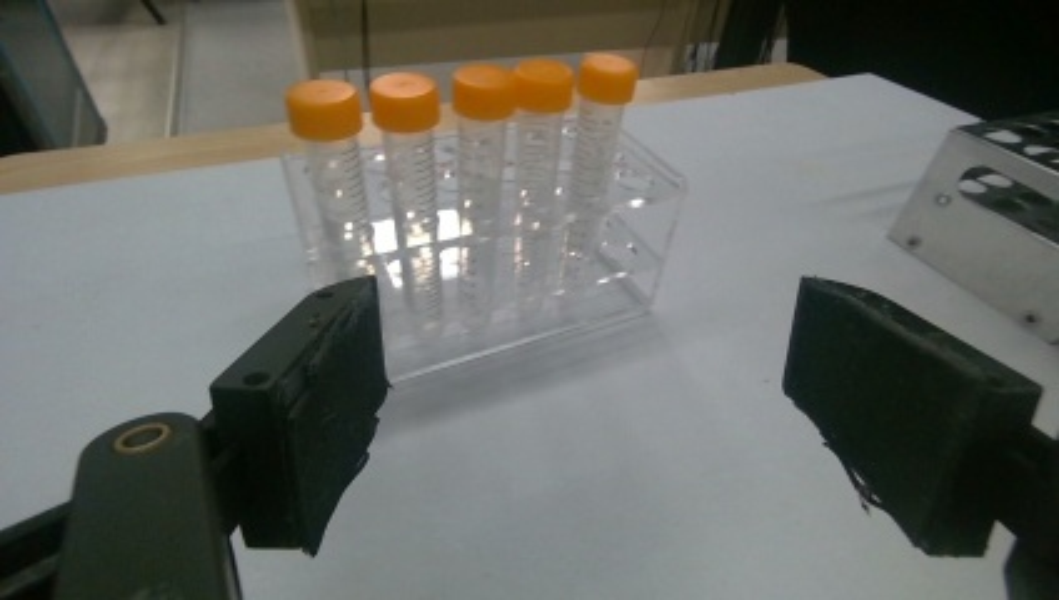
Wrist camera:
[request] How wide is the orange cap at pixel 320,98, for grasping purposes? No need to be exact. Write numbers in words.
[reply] Two centimetres
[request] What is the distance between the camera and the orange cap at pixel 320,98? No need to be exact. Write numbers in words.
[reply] Fifteen centimetres
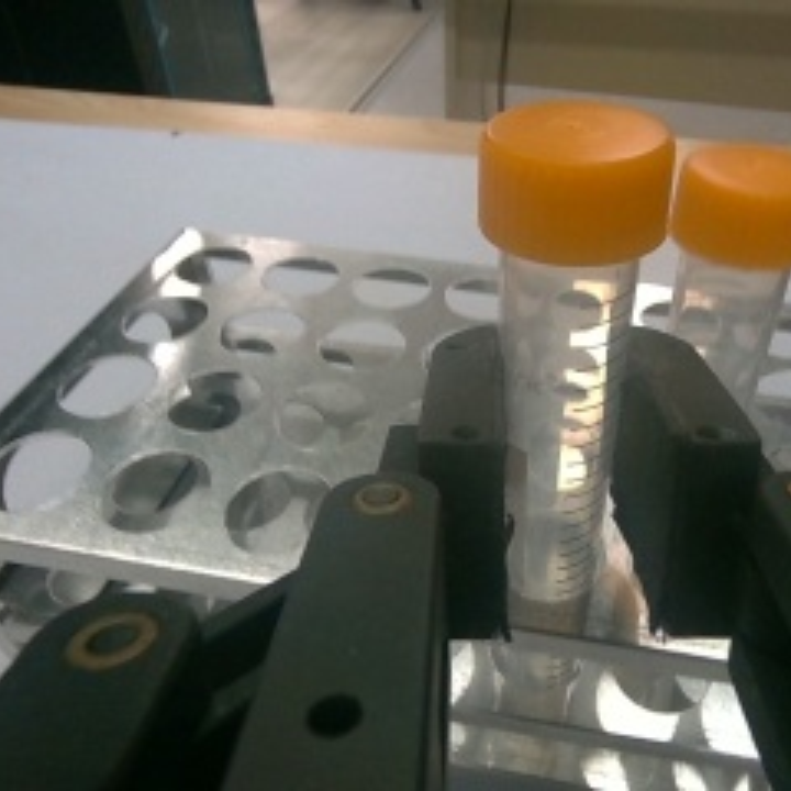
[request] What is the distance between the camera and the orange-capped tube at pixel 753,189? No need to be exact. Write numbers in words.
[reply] Ten centimetres
